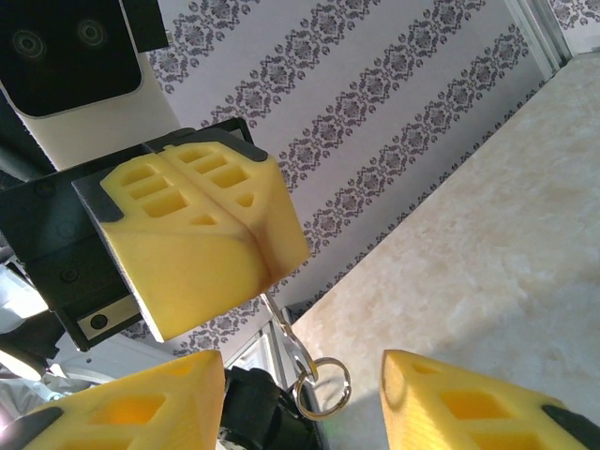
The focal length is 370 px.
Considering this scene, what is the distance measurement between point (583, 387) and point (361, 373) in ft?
0.839

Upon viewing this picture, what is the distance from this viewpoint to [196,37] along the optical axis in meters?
0.592

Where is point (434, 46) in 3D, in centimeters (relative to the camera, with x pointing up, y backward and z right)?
(33.7, -67.5, 24.8)

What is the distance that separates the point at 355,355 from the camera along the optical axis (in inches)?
21.11

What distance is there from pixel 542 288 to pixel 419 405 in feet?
1.379

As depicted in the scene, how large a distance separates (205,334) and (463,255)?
0.520 meters

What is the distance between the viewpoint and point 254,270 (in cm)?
8.2

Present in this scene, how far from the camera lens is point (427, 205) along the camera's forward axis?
0.667 metres

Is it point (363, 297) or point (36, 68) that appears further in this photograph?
point (363, 297)

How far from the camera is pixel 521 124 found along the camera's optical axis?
0.632 m

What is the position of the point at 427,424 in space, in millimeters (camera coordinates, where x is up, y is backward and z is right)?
(-33, -63, 22)

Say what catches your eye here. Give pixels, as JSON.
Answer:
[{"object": "split ring", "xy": [324, 386]}, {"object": "key", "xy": [285, 328]}]

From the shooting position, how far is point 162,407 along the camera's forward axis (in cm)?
6.5

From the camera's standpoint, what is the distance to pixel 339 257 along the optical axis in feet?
2.522

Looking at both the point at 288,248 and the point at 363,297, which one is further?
the point at 363,297

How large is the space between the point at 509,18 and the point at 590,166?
1.254ft

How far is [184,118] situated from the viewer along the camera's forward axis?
624mm

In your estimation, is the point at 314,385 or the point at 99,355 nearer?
the point at 99,355
